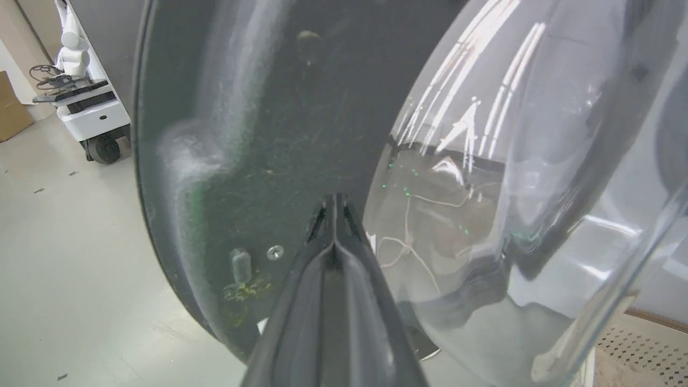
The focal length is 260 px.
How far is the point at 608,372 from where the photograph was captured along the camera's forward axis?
37.4 cm
